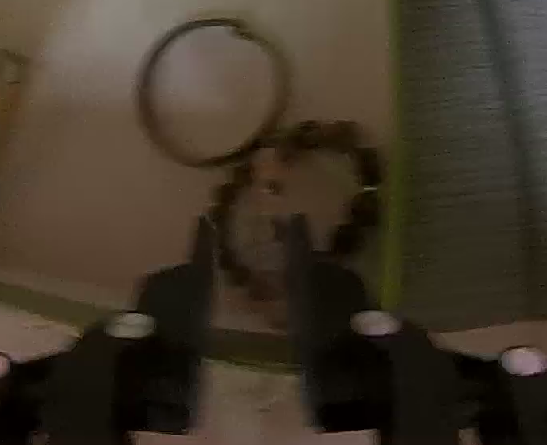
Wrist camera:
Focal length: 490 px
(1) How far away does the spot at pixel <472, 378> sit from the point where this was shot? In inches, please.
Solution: about 3.2 inches
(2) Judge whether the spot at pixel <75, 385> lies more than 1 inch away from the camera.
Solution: yes
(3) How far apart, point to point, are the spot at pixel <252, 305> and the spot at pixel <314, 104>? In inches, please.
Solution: about 3.0 inches
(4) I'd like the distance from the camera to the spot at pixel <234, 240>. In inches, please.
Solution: about 7.0 inches
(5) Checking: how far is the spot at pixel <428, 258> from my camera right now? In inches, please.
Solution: about 6.6 inches
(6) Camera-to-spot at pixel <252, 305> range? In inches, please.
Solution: about 6.9 inches
